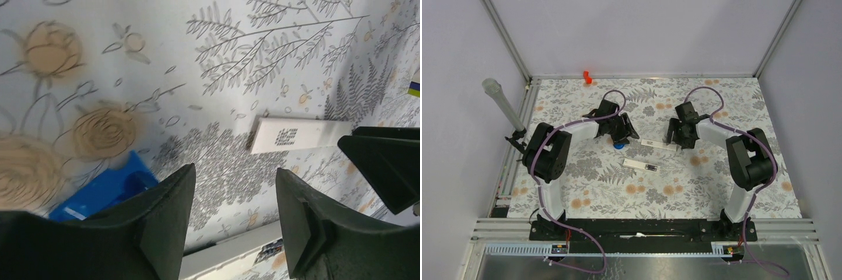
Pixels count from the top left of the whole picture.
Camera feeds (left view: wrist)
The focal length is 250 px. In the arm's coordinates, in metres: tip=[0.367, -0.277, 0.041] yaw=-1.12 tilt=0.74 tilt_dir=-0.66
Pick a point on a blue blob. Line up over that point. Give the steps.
Blue blob: pixel (103, 190)
Spot straight below the gripper: (211, 153)
Error right in the image: about -0.066 m
Error up in the image: about 0.010 m, ignoring height (the point only appears below the landing spot because of the viewpoint)
Image right, in the arm's axes = (cos(yaw), sin(yaw)) = (cos(-1.12), sin(-1.12)) = (0.436, -0.900)
Image up, in the arm's axes = (-sin(yaw), cos(yaw)) = (0.900, 0.436)
Move = error right * image right + error up * image up = -0.066 * (0.436, -0.900) + 0.010 * (0.900, 0.436) = (-0.020, 0.064) m
Goal = tip + move = (0.367, -0.277) + (-0.020, 0.064) = (0.347, -0.213) m
Length of the move = sqrt((-0.020)^2 + 0.064^2) = 0.067 m
Lined up already (within 0.02 m)? 0.067 >= 0.02, so no
